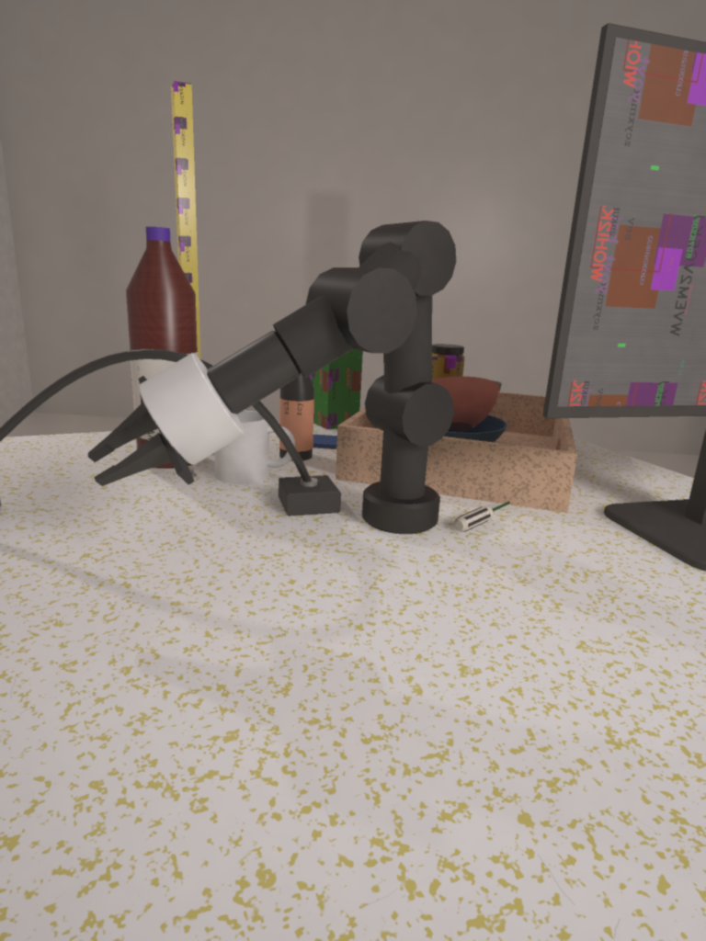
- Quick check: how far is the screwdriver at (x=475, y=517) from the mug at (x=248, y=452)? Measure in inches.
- 11.7 in
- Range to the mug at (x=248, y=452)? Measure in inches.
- 29.3 in
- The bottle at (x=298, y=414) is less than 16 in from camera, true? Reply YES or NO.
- NO
